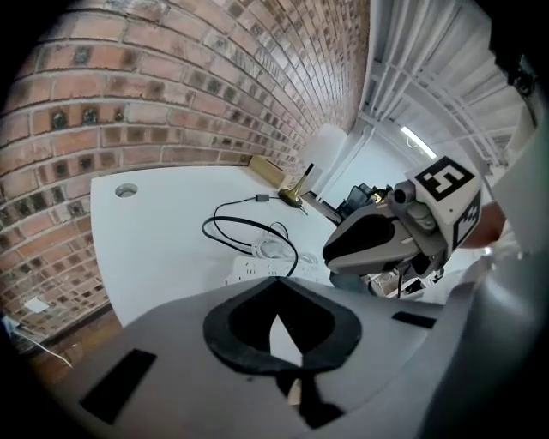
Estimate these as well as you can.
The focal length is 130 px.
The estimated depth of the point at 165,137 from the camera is 0.276 m.
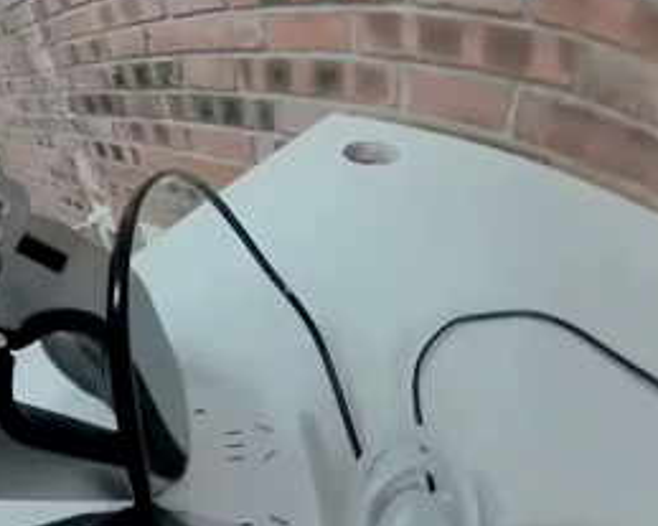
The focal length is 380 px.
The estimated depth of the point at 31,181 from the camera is 1.197 m.
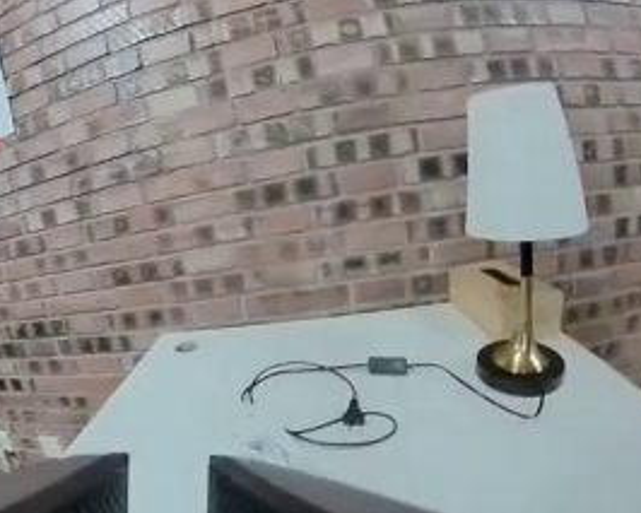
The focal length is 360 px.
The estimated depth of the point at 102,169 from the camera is 0.723 m.
